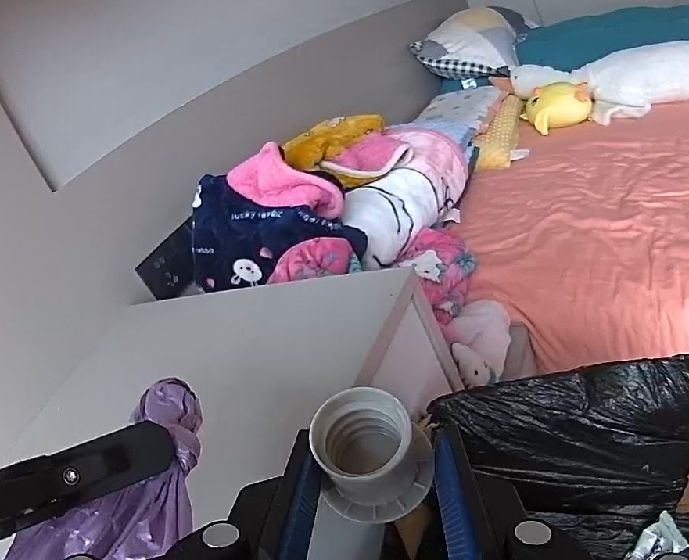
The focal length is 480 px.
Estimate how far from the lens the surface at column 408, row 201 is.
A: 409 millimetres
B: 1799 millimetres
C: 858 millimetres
C
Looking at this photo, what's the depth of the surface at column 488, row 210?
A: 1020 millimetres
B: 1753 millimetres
A
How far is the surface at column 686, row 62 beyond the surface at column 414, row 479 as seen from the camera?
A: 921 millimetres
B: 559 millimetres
A
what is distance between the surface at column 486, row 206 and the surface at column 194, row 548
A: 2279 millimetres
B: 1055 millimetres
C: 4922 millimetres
B
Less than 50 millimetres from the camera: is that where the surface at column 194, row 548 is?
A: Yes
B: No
B
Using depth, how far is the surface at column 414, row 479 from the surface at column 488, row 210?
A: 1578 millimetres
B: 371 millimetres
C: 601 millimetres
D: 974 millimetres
D
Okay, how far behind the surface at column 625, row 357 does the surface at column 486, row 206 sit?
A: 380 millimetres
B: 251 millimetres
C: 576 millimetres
A
